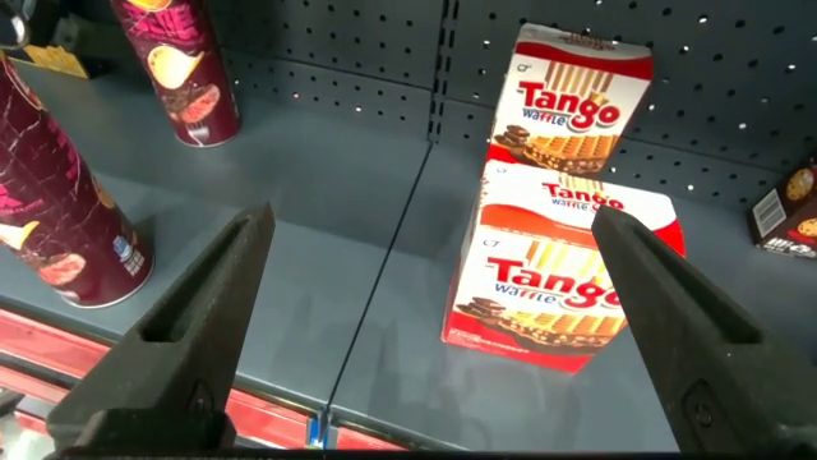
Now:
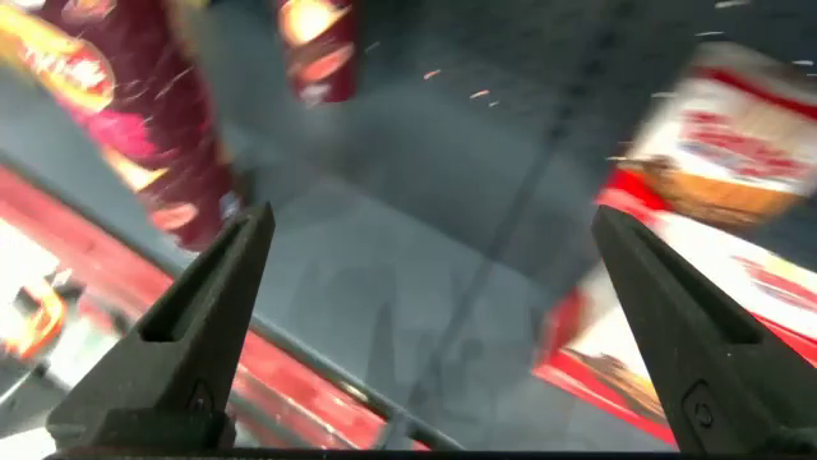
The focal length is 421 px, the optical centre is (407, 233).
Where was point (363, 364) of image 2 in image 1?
[286, 370]
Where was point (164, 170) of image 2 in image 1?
[35, 223]
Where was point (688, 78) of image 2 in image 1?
[512, 57]
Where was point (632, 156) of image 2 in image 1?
[495, 132]
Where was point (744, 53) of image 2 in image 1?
[552, 29]
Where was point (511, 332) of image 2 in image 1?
[419, 309]
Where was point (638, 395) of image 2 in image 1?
[526, 328]
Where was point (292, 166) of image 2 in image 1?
[189, 206]
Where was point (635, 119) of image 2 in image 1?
[491, 102]
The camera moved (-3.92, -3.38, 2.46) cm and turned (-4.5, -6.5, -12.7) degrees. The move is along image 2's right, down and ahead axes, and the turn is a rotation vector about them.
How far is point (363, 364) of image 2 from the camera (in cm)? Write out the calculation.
Same point in image 1: (286, 370)
Lens distortion: small
With the camera's turn undone = (286, 370) rotated by (4.5, 6.5, 12.7) degrees = (316, 308)
Shift in y = 308 - 364 = -56 px
Pixels from centre = 308 - 233 = 75 px
Depth = (focal length * move down - pixels from centre * move ahead) / shift = (421 * (-3.38) - 75 * 2.46) / (-56) = (-1422.98 - 184.5) / (-56) = -1607.48 / (-56) = 28.7 cm
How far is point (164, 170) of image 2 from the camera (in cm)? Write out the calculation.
Same point in image 1: (35, 223)
Lens distortion: small
With the camera's turn undone = (35, 223) rotated by (4.5, 6.5, 12.7) degrees = (122, 122)
Shift in y = 122 - 170 = -48 px
Pixels from centre = 122 - 233 = -111 px
Depth = (focal length * move down - pixels from centre * move ahead) / shift = (421 * (-3.38) - (-111) * 2.46) / (-48) = (-1422.98 - (-273.06)) / (-48) = -1149.92 / (-48) = 24.0 cm
